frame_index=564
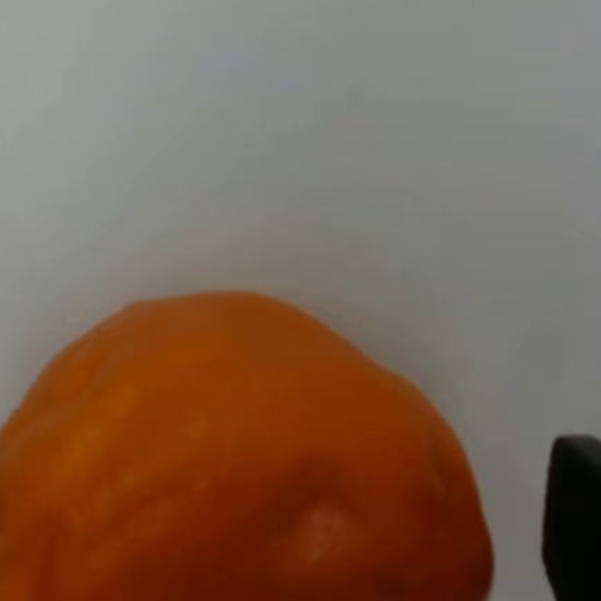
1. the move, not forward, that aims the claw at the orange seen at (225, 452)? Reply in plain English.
Approximately 0.003 m left and 0.019 m up.
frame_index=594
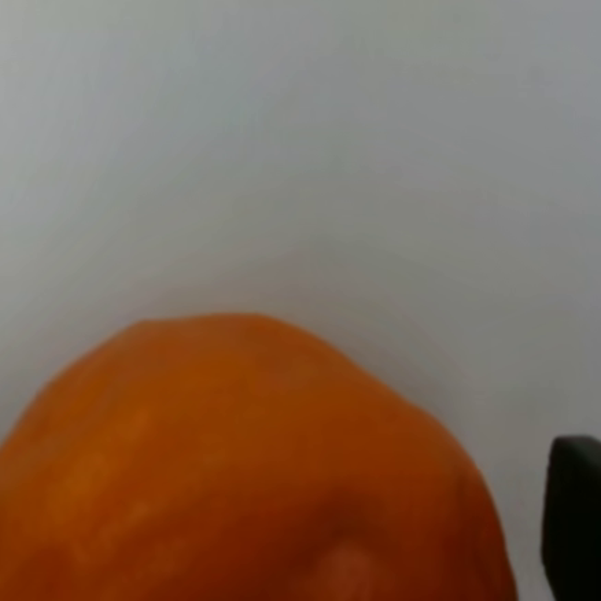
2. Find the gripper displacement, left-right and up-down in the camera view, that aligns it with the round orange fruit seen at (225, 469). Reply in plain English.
Roughly 0.003 m left and 0.020 m up.
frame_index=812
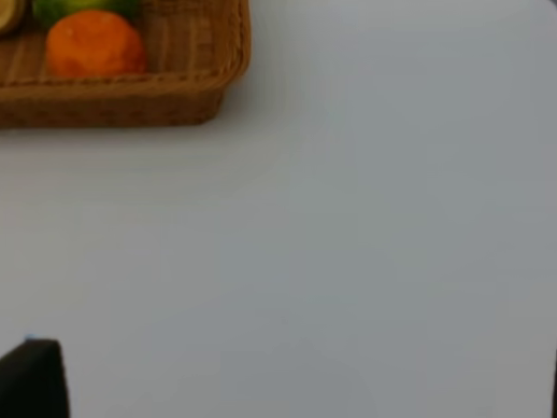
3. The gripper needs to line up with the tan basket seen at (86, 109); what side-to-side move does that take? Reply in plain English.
Probably 0.158 m left.
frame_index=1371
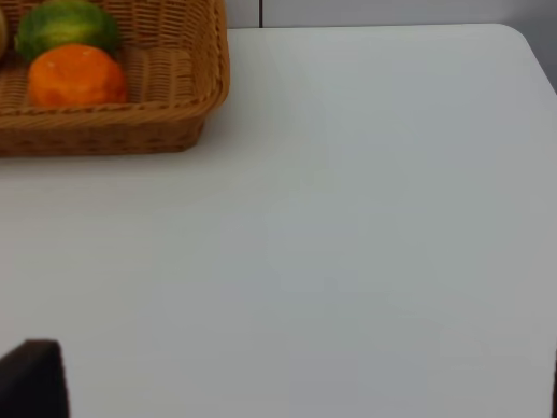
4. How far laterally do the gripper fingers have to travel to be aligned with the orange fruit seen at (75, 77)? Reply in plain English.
I'd say 0.166 m left.
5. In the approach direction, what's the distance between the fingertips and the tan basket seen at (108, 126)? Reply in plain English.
0.363 m along the approach axis.
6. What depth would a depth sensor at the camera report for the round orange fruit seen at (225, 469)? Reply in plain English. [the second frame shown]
Close to 0.090 m.
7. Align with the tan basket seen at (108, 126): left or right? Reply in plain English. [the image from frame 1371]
I'd say left.
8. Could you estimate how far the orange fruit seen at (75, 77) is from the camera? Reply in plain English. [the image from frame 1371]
Somewhere near 0.501 m.
